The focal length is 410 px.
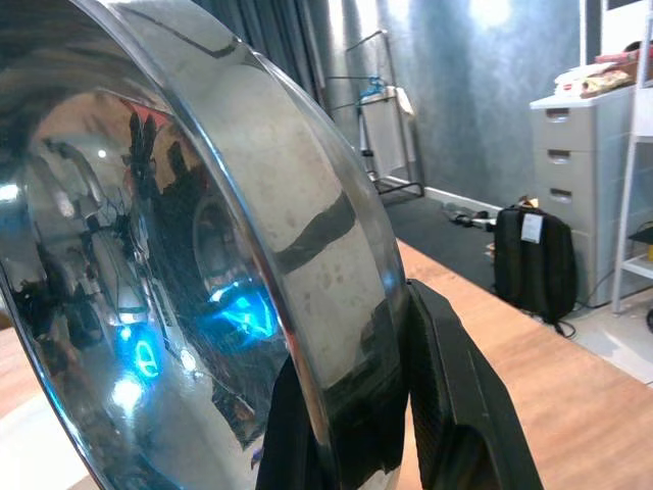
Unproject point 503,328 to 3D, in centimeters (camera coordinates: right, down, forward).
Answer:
(16.7, 8.4, 38.7)

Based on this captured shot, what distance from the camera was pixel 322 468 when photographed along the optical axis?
6.1 cm

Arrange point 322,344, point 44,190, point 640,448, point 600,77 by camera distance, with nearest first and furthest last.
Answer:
point 322,344
point 44,190
point 640,448
point 600,77

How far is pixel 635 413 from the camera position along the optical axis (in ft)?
0.885

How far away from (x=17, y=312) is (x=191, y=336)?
0.071 meters

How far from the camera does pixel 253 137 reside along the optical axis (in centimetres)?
6.3

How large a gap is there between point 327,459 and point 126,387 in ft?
0.457

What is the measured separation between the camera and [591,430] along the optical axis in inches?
10.47

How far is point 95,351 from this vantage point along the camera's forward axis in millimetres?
170

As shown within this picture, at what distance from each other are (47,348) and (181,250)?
0.073 m

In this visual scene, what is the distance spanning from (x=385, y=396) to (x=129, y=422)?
13.8cm

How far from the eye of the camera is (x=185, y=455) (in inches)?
6.15

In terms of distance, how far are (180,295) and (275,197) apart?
0.118m

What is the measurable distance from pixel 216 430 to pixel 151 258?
72 millimetres

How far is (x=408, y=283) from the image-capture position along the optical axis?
9.1cm

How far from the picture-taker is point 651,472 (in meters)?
0.234

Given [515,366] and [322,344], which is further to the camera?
[515,366]

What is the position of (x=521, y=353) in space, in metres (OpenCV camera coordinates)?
(0.166, 0.097, 0.347)

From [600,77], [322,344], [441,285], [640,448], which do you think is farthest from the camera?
[600,77]

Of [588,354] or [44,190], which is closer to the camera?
[44,190]

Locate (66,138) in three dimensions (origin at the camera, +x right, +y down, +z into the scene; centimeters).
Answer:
(-9.3, -3.6, 14.5)

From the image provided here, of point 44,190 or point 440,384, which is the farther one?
point 44,190

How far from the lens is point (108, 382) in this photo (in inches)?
6.65
